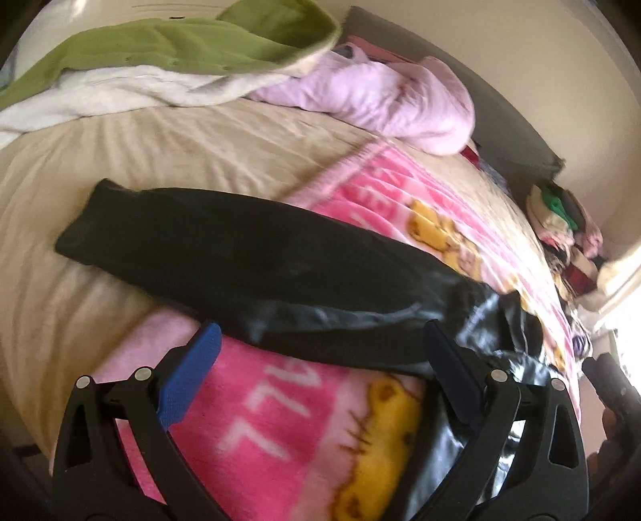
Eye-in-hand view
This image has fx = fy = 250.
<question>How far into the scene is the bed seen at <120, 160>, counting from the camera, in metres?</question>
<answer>0.224</answer>
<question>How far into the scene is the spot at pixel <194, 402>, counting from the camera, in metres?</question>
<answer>0.121</answer>
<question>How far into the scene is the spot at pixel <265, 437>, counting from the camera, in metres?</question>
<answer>0.128</answer>
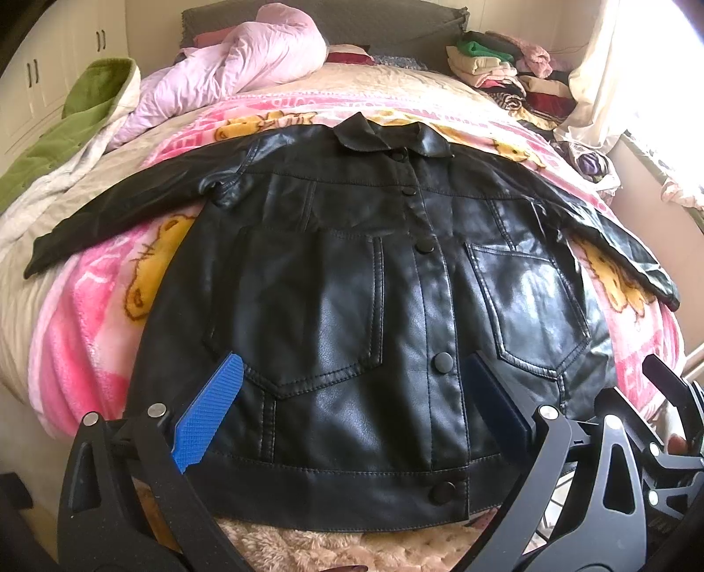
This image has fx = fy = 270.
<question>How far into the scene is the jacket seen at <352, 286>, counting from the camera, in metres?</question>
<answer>0.211</answer>
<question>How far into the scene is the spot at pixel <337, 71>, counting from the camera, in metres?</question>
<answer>1.034</answer>
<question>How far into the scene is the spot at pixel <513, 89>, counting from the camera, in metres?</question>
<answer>1.129</answer>
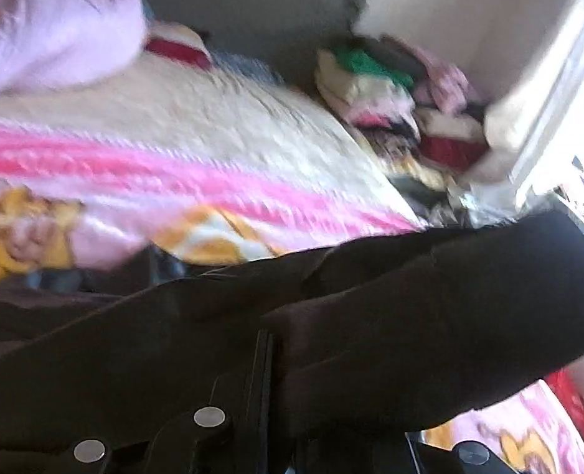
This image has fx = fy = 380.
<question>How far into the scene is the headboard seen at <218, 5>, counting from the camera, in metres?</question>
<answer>1.581</answer>
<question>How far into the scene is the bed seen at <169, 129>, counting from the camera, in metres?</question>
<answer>0.787</answer>
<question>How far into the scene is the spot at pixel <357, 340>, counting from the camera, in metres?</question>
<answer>0.090</answer>
